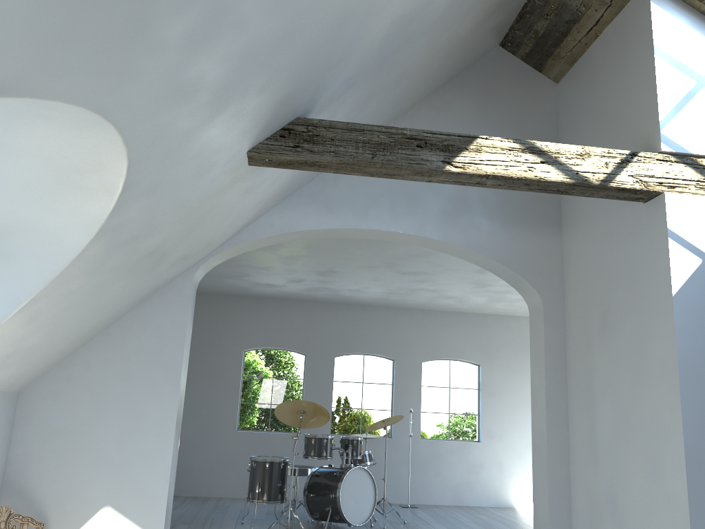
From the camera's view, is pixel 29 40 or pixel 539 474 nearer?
pixel 29 40

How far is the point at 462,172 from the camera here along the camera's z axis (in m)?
3.36

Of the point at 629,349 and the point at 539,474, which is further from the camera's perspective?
the point at 539,474

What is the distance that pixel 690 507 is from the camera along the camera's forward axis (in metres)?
3.07

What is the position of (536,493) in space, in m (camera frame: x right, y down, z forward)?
(1.34, 1.66, 4.44)

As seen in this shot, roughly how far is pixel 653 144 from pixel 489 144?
1.04 metres

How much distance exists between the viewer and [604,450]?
3.89 m

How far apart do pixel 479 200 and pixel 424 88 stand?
37.0 inches

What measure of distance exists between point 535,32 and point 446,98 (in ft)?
2.69

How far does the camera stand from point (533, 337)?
4691 mm

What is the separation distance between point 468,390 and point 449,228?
5.65 meters

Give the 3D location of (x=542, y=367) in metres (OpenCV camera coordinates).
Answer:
(1.40, 0.76, 4.50)

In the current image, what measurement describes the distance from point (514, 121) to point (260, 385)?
5963 millimetres

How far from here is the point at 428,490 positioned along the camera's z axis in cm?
915

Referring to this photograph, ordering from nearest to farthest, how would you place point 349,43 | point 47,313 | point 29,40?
point 29,40
point 349,43
point 47,313

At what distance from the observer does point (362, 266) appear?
7.12 meters

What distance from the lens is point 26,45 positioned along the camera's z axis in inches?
62.7

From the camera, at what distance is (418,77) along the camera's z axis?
4236 millimetres

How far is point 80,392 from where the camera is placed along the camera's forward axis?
4.03 meters

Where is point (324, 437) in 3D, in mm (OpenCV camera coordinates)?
(-315, 1946, 6888)

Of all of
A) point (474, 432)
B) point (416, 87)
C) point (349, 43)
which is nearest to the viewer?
point (349, 43)

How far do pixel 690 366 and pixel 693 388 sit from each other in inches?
4.5
